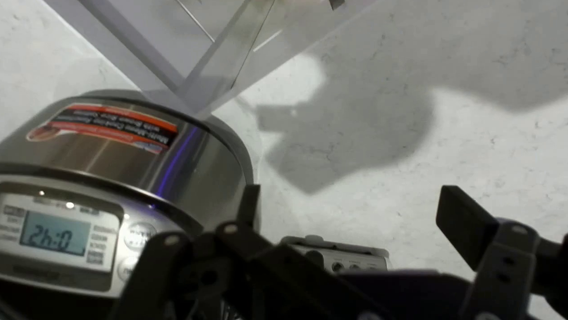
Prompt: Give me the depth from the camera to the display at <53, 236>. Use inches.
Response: 8.5 inches.

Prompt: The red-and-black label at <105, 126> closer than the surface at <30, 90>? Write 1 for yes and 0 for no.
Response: 1

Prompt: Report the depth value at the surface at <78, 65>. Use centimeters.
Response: 32.2 centimeters.

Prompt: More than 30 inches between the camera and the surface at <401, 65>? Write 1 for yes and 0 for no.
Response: 0

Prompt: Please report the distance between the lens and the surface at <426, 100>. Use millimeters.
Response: 314 millimeters.

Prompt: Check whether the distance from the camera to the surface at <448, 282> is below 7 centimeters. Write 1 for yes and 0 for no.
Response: 0

